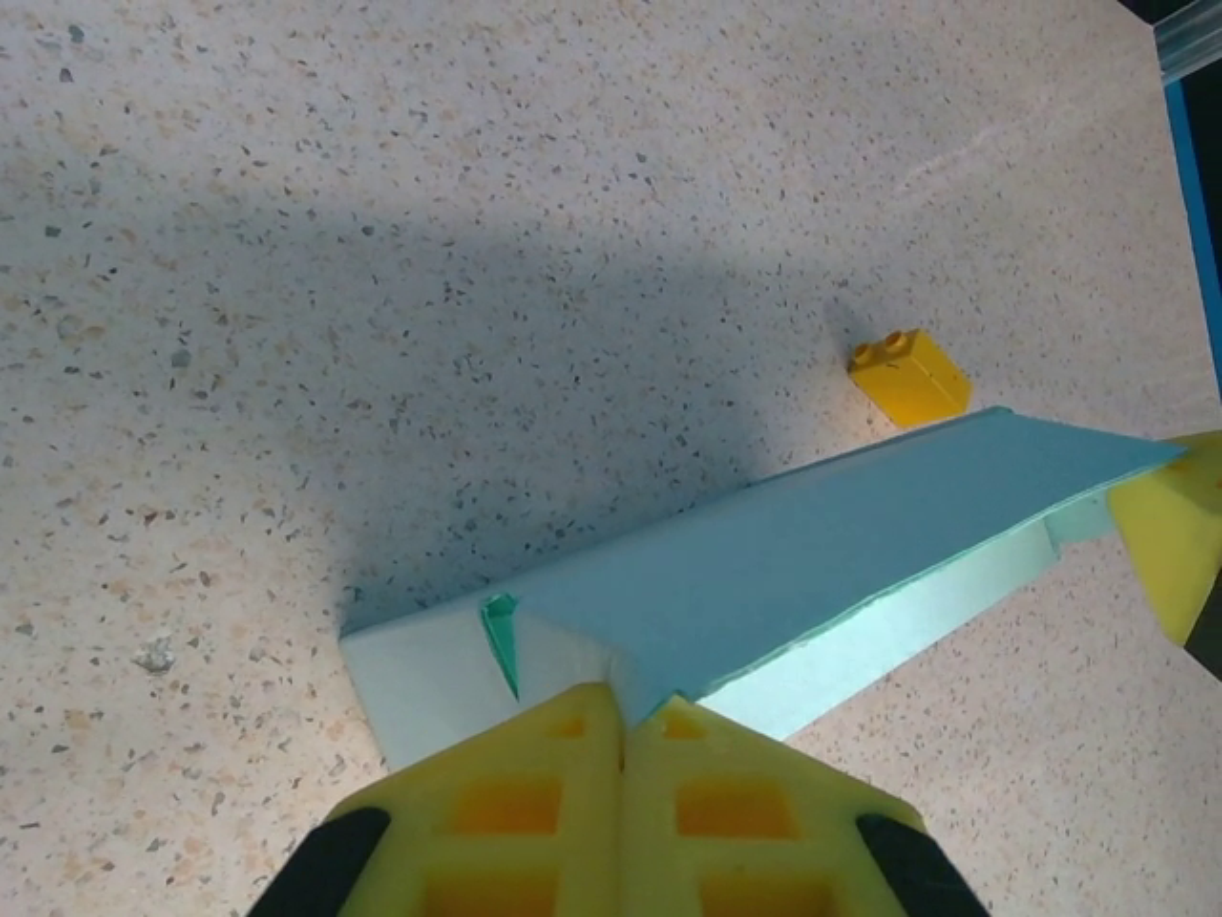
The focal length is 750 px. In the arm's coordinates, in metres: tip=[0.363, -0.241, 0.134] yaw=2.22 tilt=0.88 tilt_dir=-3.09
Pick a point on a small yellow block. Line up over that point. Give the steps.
Small yellow block: pixel (905, 373)
Where the gripper would land: (463, 697)
Offset right in the picture ≈ 0.199 m
Offset up in the picture ≈ 0.111 m
Picture right, in the arm's axes = (cos(yaw), sin(yaw)) = (cos(2.22), sin(2.22)) = (-0.605, 0.797)
Picture up, in the arm's axes = (-sin(yaw), cos(yaw)) = (-0.797, -0.605)
Move = offset right · picture right + offset up · picture up = 0.199 · (-0.605, 0.797) + 0.111 · (-0.797, -0.605) = (-0.209, 0.091) m
New position = tip + move = (0.363, -0.241) + (-0.209, 0.091) = (0.154, -0.150) m
Length of the move = √((-0.209)² + 0.091²) = 0.228 m
Lined up before moving (within 0.02 m)? 0.228 ≥ 0.02, so no
